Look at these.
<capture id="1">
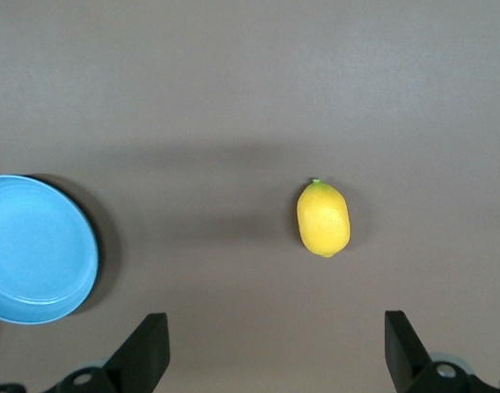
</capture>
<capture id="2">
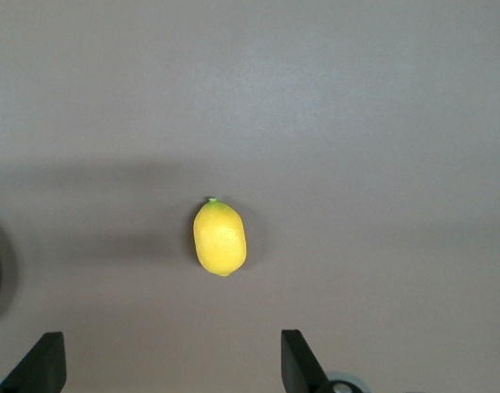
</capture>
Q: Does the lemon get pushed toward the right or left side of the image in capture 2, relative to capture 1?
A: left
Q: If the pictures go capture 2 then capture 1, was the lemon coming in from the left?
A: yes
